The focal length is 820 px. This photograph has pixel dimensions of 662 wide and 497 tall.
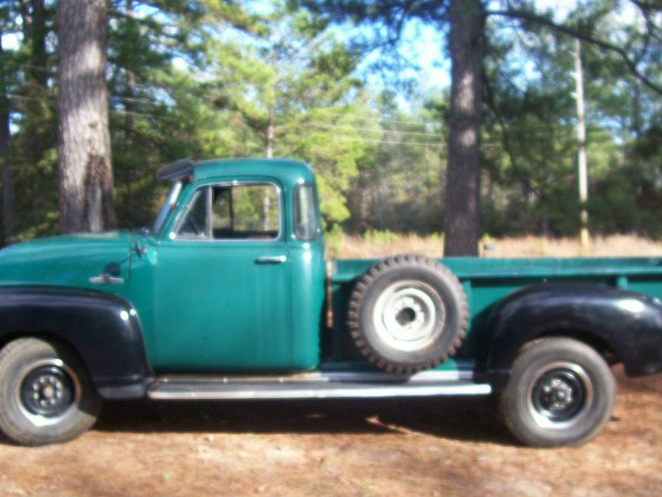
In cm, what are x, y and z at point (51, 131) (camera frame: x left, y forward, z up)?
(717, 2120, 299)

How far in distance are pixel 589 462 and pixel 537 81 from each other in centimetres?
885

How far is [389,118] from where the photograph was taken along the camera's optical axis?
194 feet

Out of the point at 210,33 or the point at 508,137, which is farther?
the point at 210,33

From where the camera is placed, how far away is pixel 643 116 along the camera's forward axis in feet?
37.5

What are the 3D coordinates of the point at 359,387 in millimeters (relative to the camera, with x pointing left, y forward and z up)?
(-188, 5304, -910)

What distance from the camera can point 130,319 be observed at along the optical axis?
5428 millimetres

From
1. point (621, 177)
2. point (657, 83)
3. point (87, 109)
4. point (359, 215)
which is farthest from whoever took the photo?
point (359, 215)

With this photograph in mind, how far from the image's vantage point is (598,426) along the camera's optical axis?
211 inches

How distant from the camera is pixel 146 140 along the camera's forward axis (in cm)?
2123

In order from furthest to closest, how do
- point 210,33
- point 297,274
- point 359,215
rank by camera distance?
point 359,215 > point 210,33 > point 297,274

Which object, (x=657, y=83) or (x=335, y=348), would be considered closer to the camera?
(x=335, y=348)

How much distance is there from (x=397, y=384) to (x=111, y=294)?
2.01m

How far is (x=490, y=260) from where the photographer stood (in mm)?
6845

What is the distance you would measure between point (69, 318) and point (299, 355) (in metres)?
1.53

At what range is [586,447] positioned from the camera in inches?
214

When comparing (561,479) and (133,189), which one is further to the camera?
(133,189)

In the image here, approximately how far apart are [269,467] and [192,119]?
1739 cm

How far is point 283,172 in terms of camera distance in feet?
18.6

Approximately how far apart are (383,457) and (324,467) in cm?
42

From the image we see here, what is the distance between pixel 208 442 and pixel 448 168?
20.8 feet

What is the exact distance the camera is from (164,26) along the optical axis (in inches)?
822

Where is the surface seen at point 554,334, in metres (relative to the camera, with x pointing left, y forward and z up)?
(-1.51, 5.47, -0.58)
